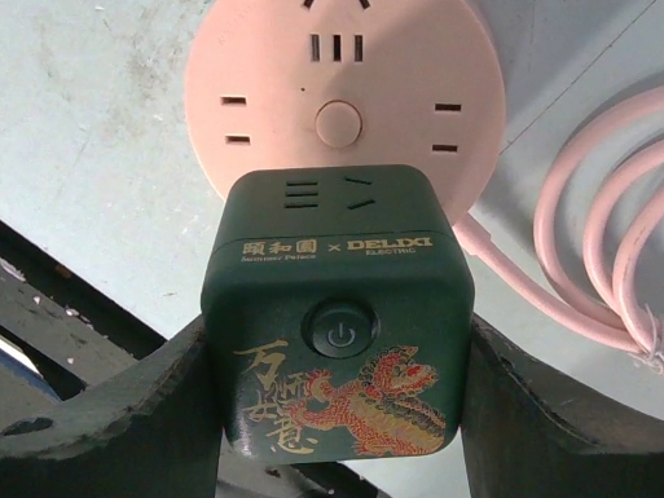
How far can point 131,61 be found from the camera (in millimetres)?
206

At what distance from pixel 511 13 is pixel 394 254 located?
108 mm

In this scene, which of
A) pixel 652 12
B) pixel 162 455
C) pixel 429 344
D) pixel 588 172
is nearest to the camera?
pixel 162 455

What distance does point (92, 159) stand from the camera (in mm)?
231

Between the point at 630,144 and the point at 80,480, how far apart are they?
7.43 inches

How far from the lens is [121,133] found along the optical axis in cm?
22.2

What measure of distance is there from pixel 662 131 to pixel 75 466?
19.4 centimetres

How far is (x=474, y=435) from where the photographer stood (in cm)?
12.2

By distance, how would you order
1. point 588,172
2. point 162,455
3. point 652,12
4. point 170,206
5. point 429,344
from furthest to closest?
point 170,206 → point 588,172 → point 652,12 → point 429,344 → point 162,455

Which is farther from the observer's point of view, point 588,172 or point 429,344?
point 588,172

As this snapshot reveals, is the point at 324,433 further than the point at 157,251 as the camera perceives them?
No

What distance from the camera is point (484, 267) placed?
0.728 ft

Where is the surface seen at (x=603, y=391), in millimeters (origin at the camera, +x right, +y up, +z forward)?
(121, -63, 242)

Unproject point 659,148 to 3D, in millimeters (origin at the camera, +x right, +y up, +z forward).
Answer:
(108, 33, 180)

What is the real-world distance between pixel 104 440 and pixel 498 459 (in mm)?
68

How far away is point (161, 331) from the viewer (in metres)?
0.273

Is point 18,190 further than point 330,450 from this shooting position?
Yes

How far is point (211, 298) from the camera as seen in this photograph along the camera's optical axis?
0.359 ft

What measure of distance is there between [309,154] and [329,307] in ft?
0.271

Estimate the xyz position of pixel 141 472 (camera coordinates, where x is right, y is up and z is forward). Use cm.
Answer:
(-2.9, -3.5, 8.6)

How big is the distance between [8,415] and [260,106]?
0.262 m

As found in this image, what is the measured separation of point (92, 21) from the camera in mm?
201

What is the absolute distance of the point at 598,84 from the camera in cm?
17.9
